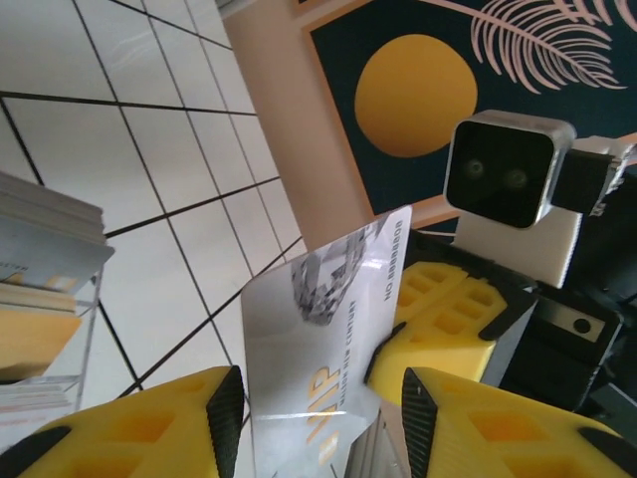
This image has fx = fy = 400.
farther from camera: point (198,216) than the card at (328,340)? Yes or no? yes
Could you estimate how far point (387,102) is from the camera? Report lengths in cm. From the lens, point (387,102) is about 61.2 cm away.
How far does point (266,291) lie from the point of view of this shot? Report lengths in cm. The picture puts point (266,291) at a depth of 7.2 cm.
